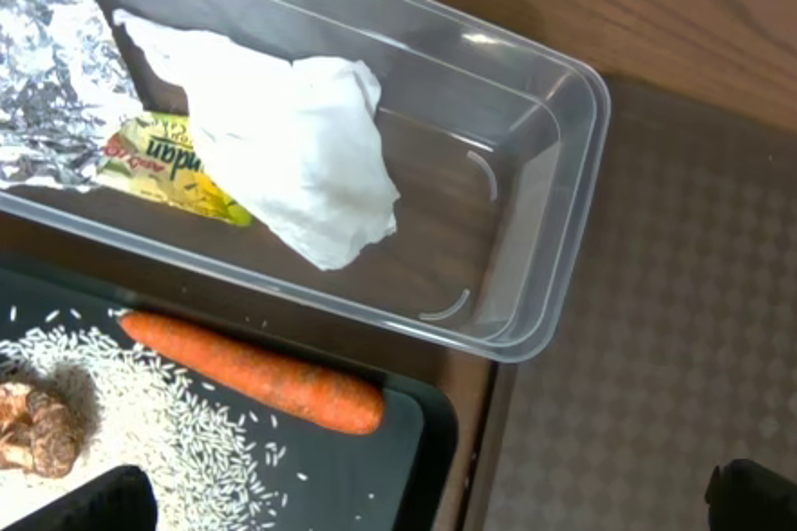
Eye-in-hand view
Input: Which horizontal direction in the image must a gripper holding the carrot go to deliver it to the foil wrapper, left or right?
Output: left
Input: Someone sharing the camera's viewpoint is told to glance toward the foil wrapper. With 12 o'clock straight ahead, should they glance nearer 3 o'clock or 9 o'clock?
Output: 9 o'clock
